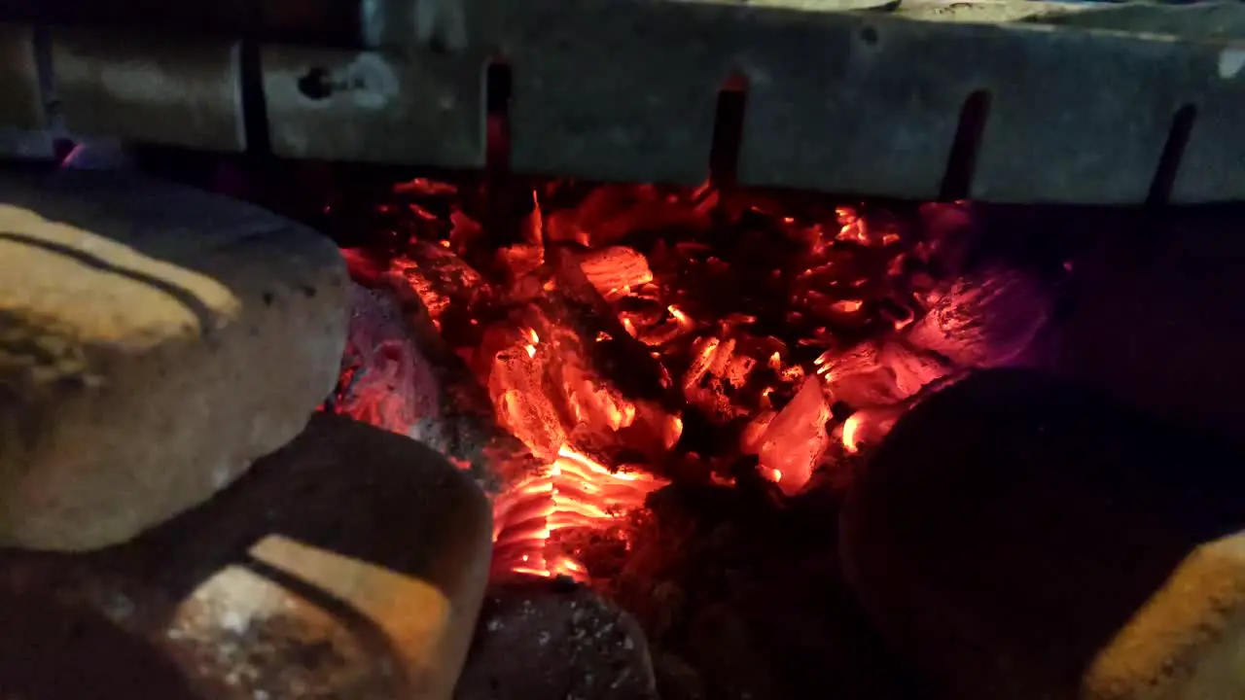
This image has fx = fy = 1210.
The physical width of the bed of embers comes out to 29 centimeters.
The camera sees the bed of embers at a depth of 52 centimeters.
